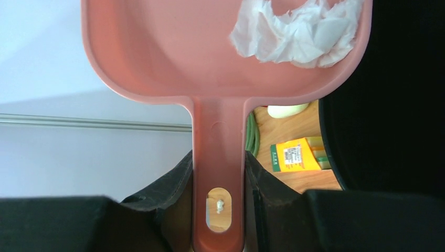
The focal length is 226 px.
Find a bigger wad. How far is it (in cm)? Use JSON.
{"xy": [300, 31], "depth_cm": 11.4}
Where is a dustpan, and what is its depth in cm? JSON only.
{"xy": [210, 63], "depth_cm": 12.8}
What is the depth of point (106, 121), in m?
0.971
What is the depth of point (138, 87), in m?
0.120
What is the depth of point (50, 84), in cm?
69.5
